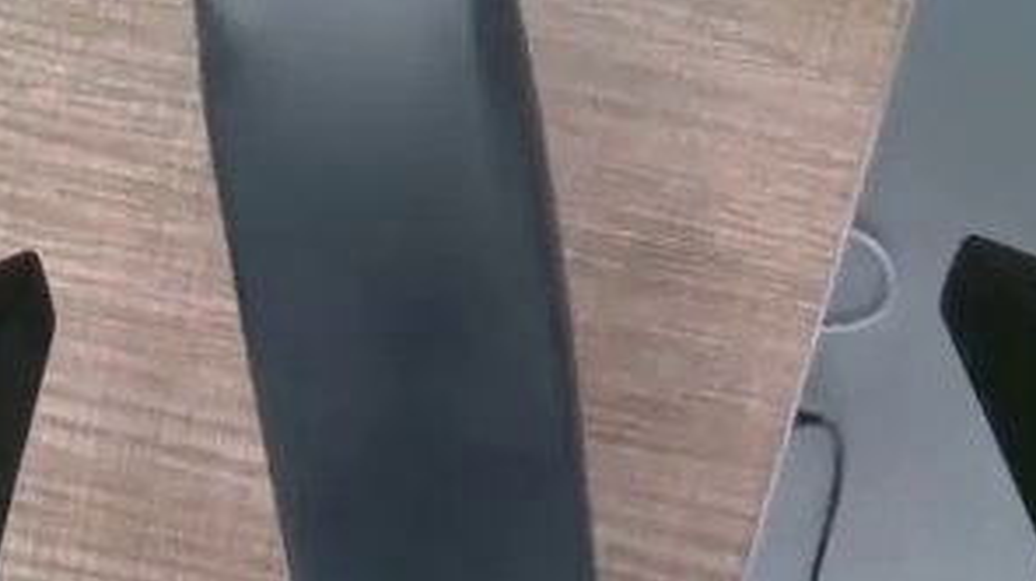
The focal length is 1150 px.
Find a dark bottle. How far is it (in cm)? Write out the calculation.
Location: (404, 348)
Opposite edges: (231, 256), (555, 202)
Size in pixels = sqrt((555 - 231)^2 + (256 - 202)^2) = 328 px
Real size ≈ 3.5 cm
Distance from the camera = focal length * real size / size in pixels = 1150 * 3.5 / 328 = 12.3 cm
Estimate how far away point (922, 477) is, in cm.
105.7
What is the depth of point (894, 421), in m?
1.047
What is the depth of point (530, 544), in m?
0.129
